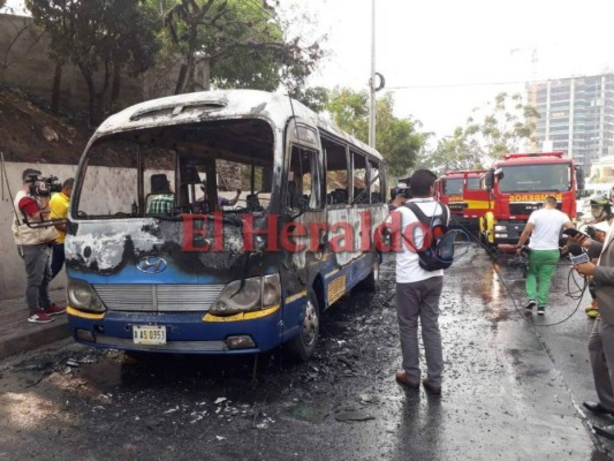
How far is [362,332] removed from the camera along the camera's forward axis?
19.7ft

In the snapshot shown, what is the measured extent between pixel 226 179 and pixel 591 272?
4.28 meters

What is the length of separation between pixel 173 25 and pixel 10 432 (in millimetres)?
10951

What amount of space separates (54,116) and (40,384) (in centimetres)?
842

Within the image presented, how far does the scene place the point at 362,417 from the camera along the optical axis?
3.68 m

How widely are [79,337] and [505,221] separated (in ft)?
35.0

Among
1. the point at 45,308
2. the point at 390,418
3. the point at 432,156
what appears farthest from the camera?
the point at 432,156

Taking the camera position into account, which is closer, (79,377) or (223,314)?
(223,314)

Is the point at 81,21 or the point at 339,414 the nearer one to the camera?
the point at 339,414

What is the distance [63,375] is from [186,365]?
1.15 meters

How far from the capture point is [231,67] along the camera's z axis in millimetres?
17203

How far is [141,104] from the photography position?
483cm

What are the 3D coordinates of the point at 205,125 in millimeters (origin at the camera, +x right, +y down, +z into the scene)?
(-920, -950, 4449)

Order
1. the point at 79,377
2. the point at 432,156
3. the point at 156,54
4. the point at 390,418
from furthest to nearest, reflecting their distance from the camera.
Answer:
the point at 432,156
the point at 156,54
the point at 79,377
the point at 390,418

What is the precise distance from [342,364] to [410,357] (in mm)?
842

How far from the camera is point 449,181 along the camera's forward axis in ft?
63.4

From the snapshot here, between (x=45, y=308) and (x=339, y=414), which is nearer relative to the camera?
(x=339, y=414)

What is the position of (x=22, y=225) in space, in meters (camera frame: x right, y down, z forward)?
(-3.37, -0.06, 5.81)

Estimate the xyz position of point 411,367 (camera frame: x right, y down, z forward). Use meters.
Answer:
(0.90, 1.18, 4.24)

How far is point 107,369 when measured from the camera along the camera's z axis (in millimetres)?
4793

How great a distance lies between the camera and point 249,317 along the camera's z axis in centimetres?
384

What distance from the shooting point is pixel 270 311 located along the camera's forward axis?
3908 mm

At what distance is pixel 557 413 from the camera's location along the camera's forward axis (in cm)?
376
